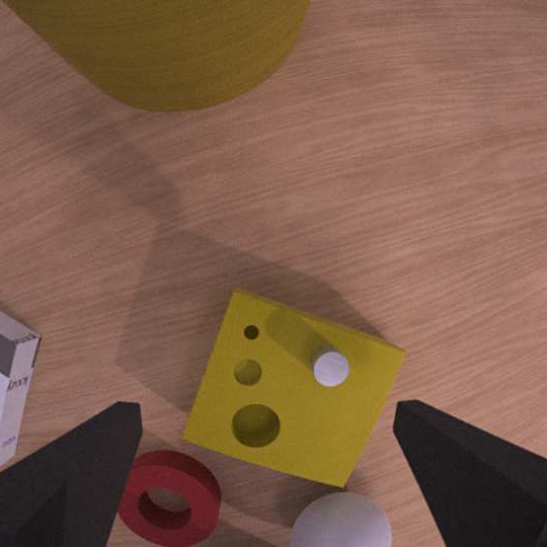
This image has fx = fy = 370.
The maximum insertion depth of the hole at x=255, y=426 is 1.4 cm.
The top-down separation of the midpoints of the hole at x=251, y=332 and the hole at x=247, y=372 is 1.9 cm.
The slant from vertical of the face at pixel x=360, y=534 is 43°.
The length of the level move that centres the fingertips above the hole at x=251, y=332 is 2.7 cm.
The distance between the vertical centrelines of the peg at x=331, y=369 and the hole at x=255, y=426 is 4.6 cm.
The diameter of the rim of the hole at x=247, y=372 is 1.3 cm.
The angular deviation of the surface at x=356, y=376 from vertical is 90°.
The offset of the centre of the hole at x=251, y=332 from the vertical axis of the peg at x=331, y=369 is 3.7 cm.
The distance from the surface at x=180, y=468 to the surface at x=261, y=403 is 6.4 cm.
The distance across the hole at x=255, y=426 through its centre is 2.4 cm.
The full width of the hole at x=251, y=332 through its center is 0.7 cm.
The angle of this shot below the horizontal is 88°.
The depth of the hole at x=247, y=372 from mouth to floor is 0.5 cm.
